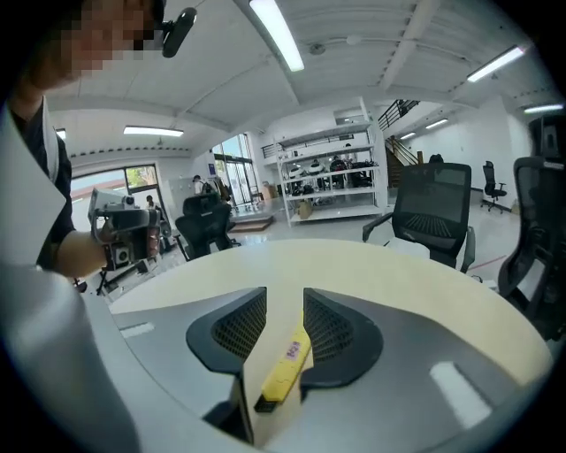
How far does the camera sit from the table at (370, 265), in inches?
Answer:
11.2
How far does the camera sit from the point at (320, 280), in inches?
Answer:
11.4
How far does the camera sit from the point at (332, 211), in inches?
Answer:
112.0
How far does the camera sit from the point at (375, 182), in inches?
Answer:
97.5
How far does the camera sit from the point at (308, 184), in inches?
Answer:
118.8
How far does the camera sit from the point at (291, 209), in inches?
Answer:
132.7
